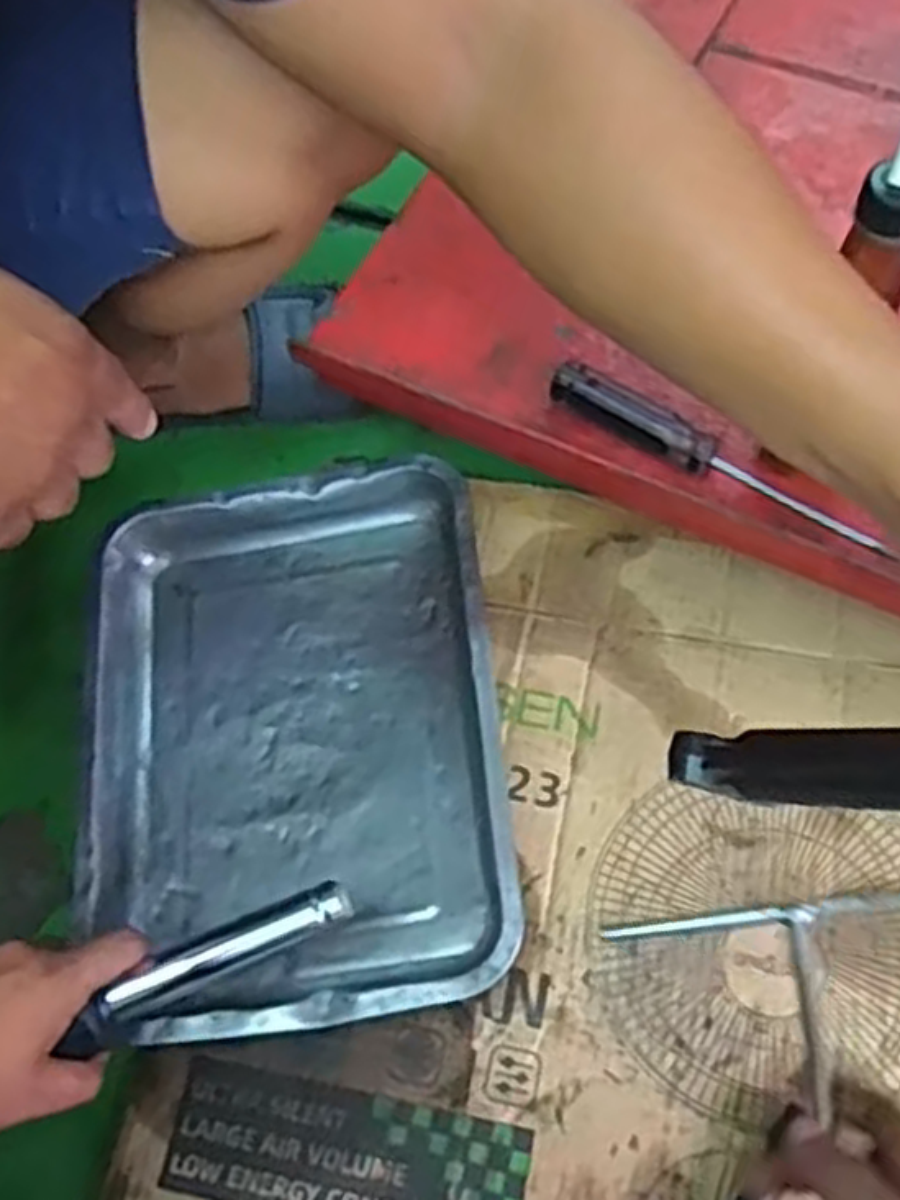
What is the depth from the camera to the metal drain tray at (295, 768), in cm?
69.4
